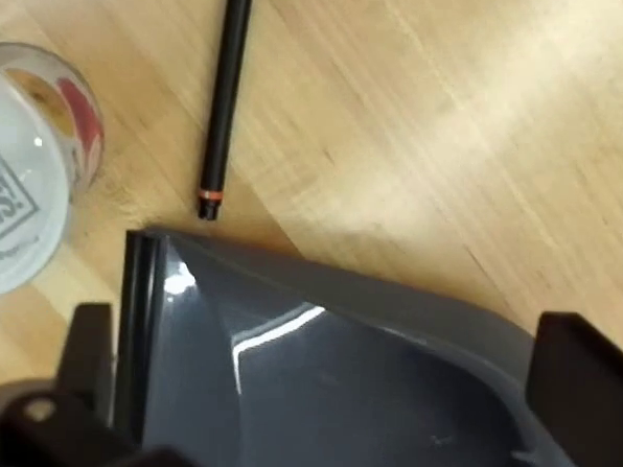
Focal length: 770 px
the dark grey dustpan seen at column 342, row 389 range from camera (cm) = 35.4
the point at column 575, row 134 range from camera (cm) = 33.8
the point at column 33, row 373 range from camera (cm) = 34.7
